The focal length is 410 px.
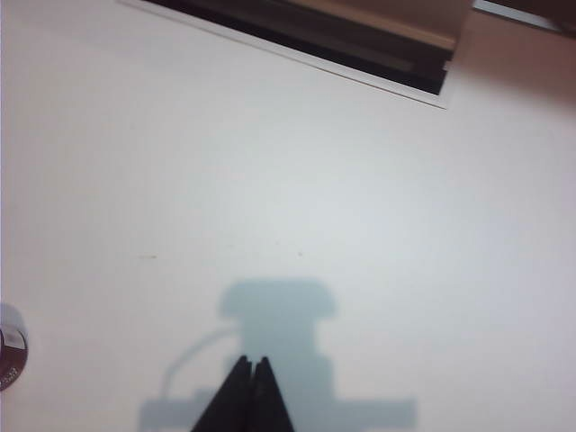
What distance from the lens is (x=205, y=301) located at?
0.341 m

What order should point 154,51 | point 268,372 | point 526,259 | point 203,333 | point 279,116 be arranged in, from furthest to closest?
point 154,51 → point 279,116 → point 526,259 → point 203,333 → point 268,372

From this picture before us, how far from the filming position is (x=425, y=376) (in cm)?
31.8

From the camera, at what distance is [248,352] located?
0.324 m

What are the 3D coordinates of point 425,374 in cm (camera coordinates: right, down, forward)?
(10.2, 12.4, 31.8)

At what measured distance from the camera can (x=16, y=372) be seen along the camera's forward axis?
1.003ft

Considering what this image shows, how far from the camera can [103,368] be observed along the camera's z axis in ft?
1.046

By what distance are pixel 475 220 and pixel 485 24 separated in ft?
0.860

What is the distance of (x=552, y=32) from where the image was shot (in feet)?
1.580

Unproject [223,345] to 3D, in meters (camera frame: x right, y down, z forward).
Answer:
(-0.055, 0.104, 0.326)

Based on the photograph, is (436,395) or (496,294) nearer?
(436,395)

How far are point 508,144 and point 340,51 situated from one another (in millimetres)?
205

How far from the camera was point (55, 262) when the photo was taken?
13.98 inches

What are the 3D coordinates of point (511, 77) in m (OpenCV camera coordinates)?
(0.239, -0.150, 0.450)

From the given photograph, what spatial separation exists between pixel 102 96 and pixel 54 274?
0.193 meters

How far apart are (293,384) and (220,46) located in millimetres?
364

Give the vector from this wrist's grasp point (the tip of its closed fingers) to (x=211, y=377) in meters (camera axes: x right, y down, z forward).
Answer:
(-0.054, 0.088, 0.220)

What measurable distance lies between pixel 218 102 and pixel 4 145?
0.704 ft

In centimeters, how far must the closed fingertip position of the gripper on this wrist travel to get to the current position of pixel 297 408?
23.8

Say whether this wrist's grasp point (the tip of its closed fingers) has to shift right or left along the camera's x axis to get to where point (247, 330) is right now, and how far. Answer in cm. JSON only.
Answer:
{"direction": "left", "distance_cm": 2.8}

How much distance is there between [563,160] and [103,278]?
1.456 ft

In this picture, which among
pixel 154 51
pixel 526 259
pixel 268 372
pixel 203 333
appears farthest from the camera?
pixel 154 51

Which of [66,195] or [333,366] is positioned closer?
[333,366]

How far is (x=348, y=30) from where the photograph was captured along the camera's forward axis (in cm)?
47.8

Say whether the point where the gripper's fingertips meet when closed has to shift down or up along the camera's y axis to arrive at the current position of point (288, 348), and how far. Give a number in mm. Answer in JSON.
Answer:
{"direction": "down", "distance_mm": 69}

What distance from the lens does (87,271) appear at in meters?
0.352

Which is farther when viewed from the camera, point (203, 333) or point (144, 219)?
point (144, 219)
